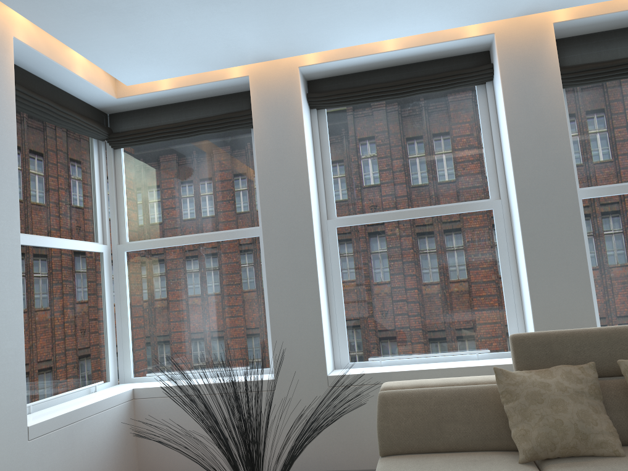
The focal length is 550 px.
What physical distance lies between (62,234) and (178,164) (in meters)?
1.11

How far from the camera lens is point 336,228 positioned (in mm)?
4367

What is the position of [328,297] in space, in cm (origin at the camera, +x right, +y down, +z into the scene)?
(11, 49, 433)

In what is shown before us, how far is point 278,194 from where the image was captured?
4135mm

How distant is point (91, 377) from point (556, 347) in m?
3.35

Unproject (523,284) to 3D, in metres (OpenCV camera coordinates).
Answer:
(1.49, 0.35, 3.89)

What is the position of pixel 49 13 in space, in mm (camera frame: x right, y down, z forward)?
(-1511, -1267, 3132)

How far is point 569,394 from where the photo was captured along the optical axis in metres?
2.70

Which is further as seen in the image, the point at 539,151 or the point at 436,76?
the point at 436,76

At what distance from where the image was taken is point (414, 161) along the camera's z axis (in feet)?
14.2

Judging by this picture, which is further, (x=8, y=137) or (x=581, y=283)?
(x=581, y=283)

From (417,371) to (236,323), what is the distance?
59.7 inches

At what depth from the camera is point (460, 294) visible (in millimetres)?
4139

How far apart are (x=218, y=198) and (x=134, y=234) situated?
0.82 m

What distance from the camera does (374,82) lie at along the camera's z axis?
4.36 metres

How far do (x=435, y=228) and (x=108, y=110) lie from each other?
2.93 m

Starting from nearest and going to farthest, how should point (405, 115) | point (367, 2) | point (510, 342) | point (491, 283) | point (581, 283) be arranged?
point (510, 342), point (367, 2), point (581, 283), point (491, 283), point (405, 115)

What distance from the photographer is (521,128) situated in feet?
12.6

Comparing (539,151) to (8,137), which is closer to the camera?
(8,137)

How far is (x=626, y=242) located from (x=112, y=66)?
12.8 ft

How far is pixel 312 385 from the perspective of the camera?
396 centimetres

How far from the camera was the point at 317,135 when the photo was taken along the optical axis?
175 inches

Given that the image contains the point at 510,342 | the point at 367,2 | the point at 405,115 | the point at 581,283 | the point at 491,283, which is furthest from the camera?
the point at 405,115
